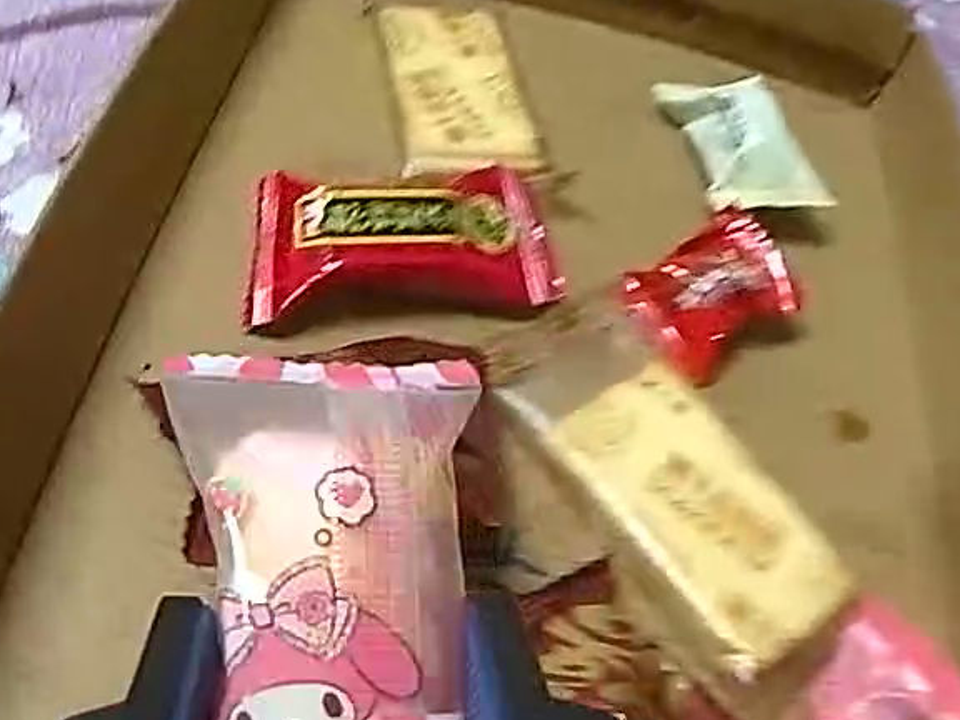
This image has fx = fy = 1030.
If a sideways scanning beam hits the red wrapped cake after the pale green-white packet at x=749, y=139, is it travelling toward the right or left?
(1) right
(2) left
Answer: (2)
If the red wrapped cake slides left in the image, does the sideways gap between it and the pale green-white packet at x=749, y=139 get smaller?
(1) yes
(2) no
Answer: (2)
